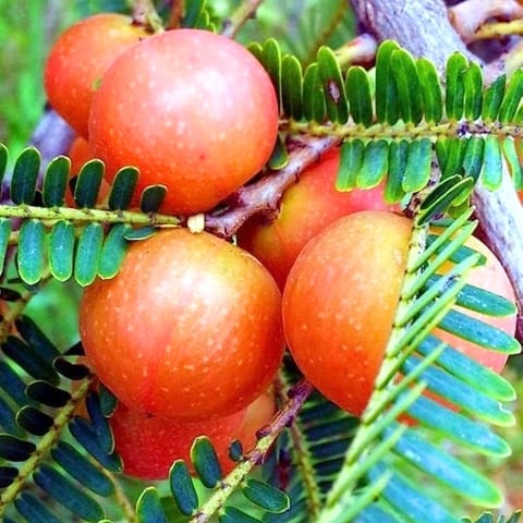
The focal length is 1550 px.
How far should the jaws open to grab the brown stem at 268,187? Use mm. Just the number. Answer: 4
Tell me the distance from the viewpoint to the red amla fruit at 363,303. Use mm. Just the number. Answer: 197
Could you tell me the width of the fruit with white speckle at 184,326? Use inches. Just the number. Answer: 1.1
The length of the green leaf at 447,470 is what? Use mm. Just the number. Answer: 15
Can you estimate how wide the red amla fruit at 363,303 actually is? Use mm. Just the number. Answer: 28
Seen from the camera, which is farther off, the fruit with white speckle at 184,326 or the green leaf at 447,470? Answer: fruit with white speckle
